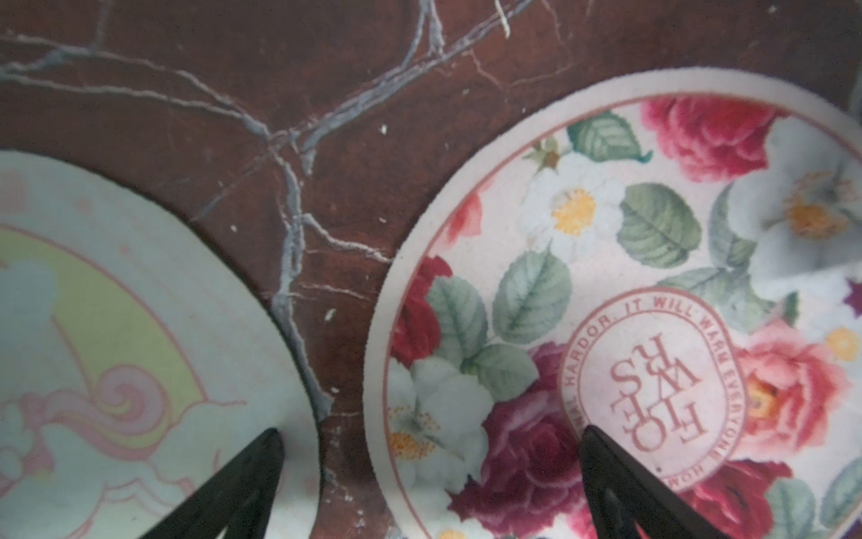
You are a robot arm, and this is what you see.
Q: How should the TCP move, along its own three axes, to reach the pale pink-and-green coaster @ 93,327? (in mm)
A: Left: 102 mm; up: 32 mm; forward: 11 mm
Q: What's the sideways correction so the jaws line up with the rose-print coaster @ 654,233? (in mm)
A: Right: 65 mm
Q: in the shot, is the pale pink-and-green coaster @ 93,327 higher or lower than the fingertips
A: Higher
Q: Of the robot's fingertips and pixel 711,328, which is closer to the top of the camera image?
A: Pixel 711,328
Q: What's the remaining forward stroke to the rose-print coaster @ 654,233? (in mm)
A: 20 mm
